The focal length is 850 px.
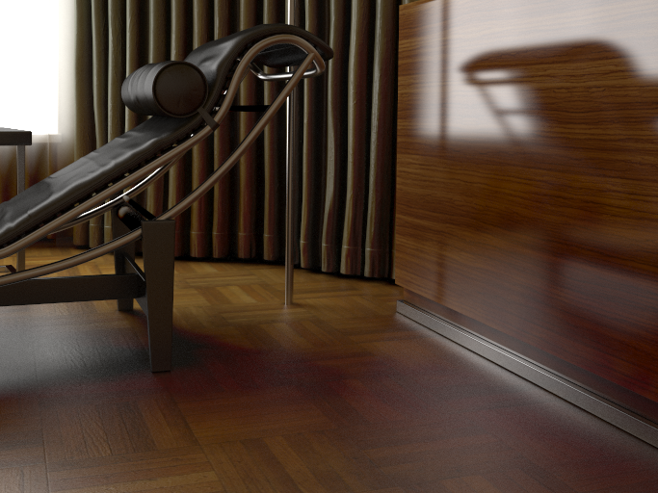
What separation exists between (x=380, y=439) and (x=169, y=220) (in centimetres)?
68

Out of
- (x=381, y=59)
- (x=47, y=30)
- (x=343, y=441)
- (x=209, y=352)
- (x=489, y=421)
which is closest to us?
(x=343, y=441)

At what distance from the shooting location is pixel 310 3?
297cm

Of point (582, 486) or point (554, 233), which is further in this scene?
point (554, 233)

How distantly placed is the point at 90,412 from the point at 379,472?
0.60 m

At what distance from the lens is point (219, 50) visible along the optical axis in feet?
6.55

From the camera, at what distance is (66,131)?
3.55 meters

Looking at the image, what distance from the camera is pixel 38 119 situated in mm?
3519

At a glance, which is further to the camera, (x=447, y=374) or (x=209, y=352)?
(x=209, y=352)

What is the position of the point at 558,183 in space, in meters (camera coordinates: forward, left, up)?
(1.76, -0.47, 0.13)

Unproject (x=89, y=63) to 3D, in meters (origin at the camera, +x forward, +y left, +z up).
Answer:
(3.44, 0.99, 0.76)

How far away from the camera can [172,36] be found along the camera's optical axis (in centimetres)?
320

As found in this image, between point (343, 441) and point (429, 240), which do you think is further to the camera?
point (429, 240)

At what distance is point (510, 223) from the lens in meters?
1.94

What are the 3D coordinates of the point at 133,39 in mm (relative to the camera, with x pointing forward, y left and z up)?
(3249, 767, 806)

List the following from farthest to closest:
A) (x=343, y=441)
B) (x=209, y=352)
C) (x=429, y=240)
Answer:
1. (x=429, y=240)
2. (x=209, y=352)
3. (x=343, y=441)

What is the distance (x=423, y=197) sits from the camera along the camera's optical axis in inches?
91.7

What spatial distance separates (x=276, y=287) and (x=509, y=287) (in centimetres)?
108

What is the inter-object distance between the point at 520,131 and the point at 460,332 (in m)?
0.58

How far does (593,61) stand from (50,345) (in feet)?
4.73

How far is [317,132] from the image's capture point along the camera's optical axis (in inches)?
121

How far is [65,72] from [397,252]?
5.94ft

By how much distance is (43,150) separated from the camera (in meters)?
3.56
